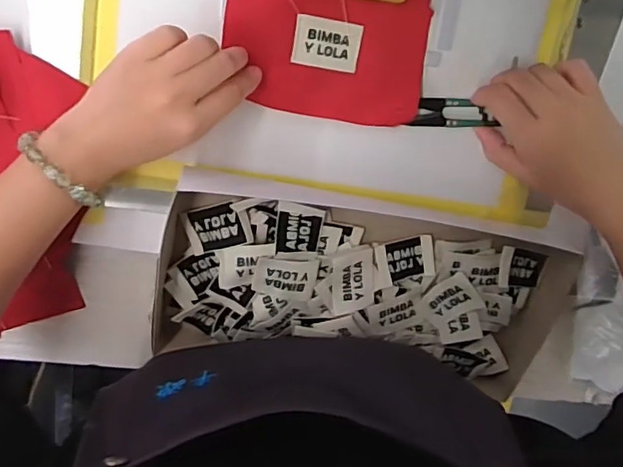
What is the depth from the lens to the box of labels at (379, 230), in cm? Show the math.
Edge pixels: (178, 208), (581, 267)
True span across the line of sight: about 33.1 cm
Apparent span = sqrt((581 - 178)^2 + (267 - 208)^2) = 407 px
Focal length: about 520 px
Depth = focal length * true span / apparent span = 520 * 33.1 / 407 = 42.3 cm
